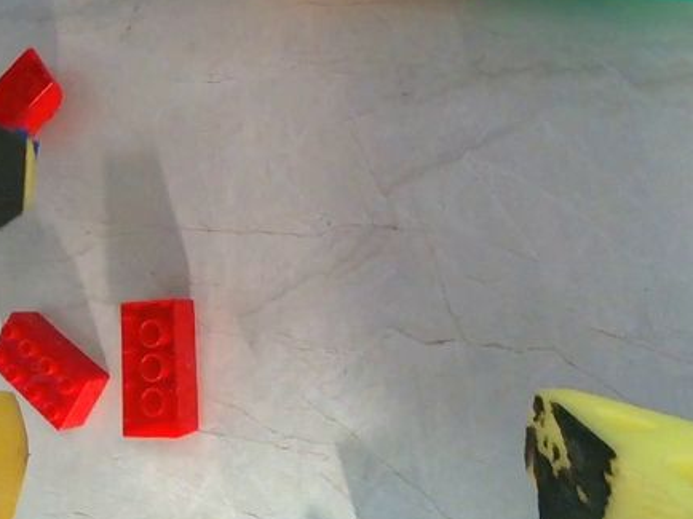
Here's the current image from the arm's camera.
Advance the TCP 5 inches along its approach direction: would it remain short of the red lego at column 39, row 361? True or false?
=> True
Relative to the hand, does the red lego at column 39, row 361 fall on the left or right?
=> left
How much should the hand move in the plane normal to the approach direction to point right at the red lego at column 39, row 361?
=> 4.7 inches to the left, 6.0 inches down
